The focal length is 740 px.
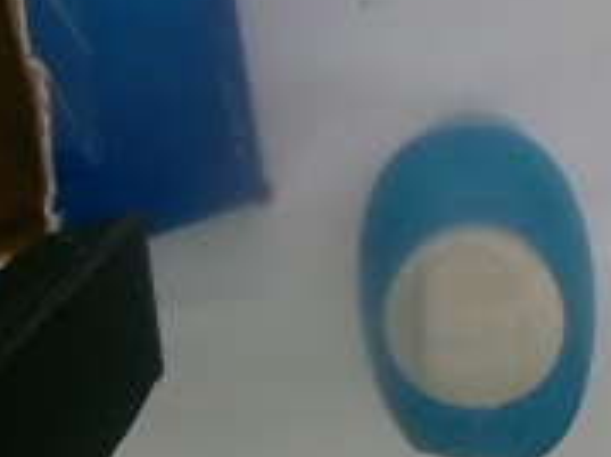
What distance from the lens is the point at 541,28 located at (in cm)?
29.1

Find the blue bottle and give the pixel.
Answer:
(476, 295)

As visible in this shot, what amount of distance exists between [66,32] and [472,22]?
7.00 inches

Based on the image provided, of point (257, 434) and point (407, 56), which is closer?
point (407, 56)

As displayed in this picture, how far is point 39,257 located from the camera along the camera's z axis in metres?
0.09

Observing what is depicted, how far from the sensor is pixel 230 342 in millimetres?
338

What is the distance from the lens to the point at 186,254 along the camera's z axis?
33.6cm

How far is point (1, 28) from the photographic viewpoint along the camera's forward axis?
309 millimetres

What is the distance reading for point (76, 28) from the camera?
179 millimetres

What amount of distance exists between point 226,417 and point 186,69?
0.17 meters

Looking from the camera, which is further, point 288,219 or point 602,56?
point 288,219

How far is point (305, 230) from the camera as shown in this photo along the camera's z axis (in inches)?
12.72

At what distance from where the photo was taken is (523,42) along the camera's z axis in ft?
0.96

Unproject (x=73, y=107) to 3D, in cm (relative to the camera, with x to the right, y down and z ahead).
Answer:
(-5.1, -2.7, 17.4)

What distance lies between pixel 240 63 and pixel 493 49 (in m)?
0.10

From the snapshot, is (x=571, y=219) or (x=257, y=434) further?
(x=257, y=434)

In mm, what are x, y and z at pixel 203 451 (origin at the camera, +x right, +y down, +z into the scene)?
(-44, 100, 348)
